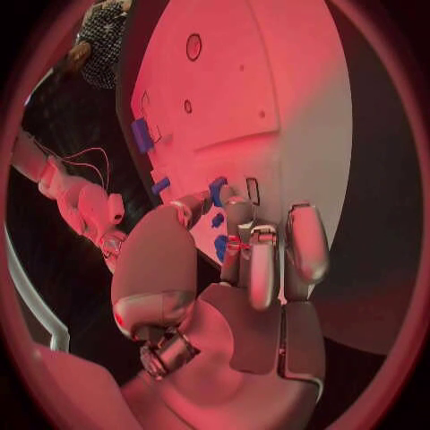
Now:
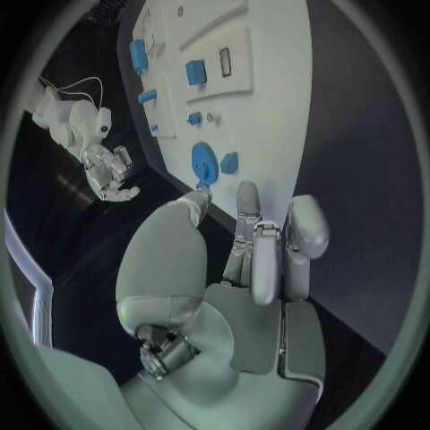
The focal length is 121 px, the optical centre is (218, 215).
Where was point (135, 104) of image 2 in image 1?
[143, 171]
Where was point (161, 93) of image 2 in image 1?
[174, 181]
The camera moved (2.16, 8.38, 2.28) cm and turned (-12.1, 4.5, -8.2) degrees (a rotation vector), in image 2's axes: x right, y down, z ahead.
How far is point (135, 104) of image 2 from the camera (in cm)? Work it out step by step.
In image 1: (143, 171)
Lens distortion: too large to triangulate
Depth: about 33.6 cm
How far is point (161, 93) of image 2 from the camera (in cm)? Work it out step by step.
In image 1: (174, 181)
Lens distortion: too large to triangulate
Depth: about 17.8 cm
